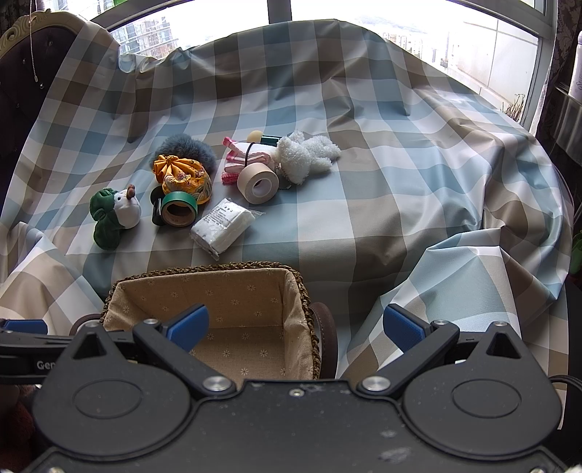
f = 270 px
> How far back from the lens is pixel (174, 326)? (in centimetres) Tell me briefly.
The estimated depth of pixel (174, 326) from the camera is 10.4 cm.
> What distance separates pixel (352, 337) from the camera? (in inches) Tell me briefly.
The camera sees pixel (352, 337) at a depth of 12.2 in.
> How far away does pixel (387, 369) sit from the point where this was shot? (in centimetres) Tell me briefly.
Pixel (387, 369) lies at roughly 6.7 cm from the camera.
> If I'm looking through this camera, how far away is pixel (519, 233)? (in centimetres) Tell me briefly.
In this image, the depth of pixel (519, 233) is roughly 27.7 cm.
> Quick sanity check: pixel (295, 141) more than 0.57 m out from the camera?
nope
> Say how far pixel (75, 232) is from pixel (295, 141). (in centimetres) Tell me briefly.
Taking depth into account, pixel (75, 232) and pixel (295, 141) are 39.5 cm apart.
